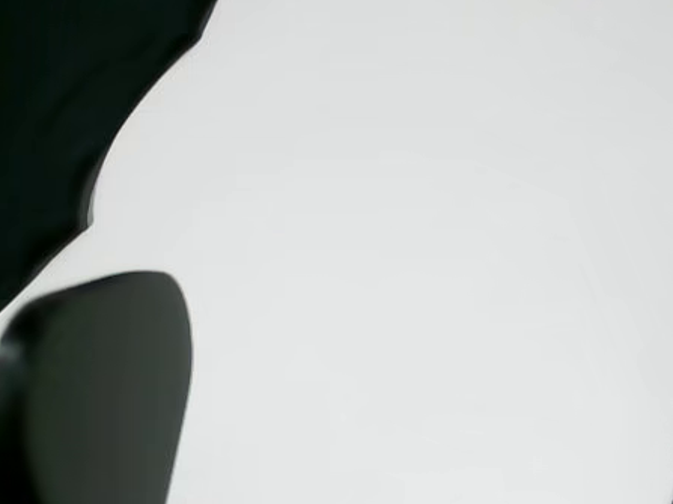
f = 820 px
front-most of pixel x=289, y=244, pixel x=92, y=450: pixel x=92, y=450
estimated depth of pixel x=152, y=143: 0.449m
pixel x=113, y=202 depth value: 0.436m
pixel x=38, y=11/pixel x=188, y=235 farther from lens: pixel x=38, y=11
